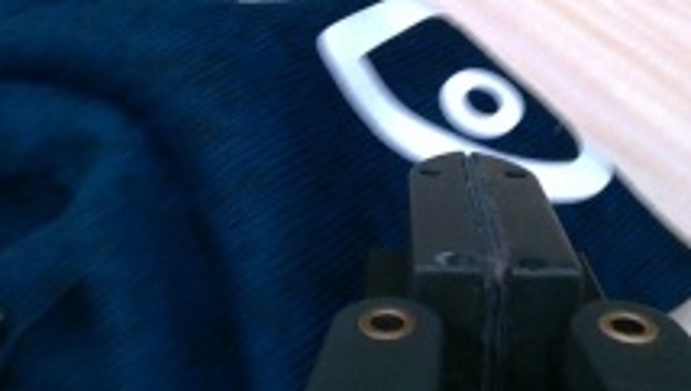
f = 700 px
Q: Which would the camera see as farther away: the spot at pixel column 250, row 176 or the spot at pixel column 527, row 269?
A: spot at pixel column 250, row 176
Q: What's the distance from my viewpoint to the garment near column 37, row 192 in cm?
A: 17.5
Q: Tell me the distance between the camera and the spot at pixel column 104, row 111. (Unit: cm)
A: 15.8
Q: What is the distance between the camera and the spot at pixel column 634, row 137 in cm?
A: 20.0
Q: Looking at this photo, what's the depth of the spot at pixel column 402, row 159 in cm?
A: 15.5
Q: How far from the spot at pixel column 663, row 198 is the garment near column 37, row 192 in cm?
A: 16.4
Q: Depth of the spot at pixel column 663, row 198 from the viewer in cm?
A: 19.0
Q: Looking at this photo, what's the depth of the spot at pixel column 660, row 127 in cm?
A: 20.1
